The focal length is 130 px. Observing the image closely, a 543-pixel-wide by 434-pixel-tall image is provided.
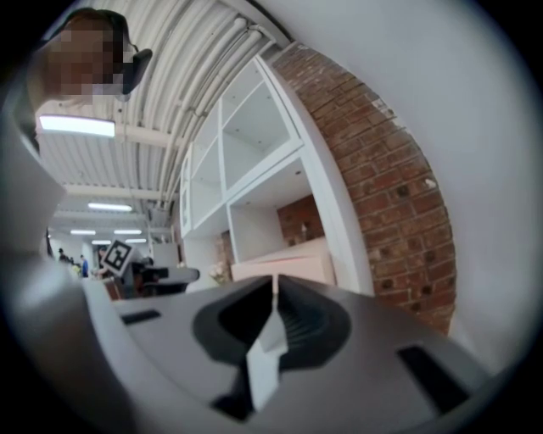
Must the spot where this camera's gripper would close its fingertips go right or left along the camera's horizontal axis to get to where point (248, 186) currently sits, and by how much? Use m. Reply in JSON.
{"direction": "left", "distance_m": 0.058}

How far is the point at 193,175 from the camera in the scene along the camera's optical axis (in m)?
0.670

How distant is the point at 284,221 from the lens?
617mm

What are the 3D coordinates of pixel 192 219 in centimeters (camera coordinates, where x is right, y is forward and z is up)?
(-46.0, 64.6, -3.7)

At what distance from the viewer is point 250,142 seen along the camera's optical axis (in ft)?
1.815

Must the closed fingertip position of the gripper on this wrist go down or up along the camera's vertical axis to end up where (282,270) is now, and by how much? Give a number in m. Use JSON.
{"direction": "down", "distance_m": 0.041}

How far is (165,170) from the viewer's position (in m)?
1.648

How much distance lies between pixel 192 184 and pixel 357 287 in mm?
885

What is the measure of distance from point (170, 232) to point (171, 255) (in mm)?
1047

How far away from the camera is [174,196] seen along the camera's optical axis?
2.545 m

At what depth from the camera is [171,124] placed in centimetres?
132.8

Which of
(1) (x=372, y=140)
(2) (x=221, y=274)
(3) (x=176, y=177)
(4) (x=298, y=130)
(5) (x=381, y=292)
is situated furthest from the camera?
(3) (x=176, y=177)

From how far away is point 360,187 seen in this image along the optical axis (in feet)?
1.334

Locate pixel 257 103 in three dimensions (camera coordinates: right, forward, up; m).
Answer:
(-0.060, 0.374, 0.394)

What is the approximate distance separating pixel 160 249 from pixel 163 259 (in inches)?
8.36

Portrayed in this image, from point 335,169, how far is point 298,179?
4.97 inches

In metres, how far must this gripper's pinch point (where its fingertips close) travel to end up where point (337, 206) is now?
0.134

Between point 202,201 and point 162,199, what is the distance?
2929mm

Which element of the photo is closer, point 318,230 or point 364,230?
point 364,230

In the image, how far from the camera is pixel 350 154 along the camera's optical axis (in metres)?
0.426

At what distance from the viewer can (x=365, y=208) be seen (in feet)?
1.292

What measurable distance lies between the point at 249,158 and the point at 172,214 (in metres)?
3.673

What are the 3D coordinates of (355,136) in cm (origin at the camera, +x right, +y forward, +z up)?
(31.8, 41.0, 30.2)

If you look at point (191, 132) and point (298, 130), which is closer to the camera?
point (298, 130)

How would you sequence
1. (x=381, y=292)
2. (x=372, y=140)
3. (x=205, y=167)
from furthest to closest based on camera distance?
1. (x=205, y=167)
2. (x=372, y=140)
3. (x=381, y=292)

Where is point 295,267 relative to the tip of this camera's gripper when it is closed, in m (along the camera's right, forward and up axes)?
(0.039, 0.075, -0.028)

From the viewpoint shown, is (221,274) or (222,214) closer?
(222,214)
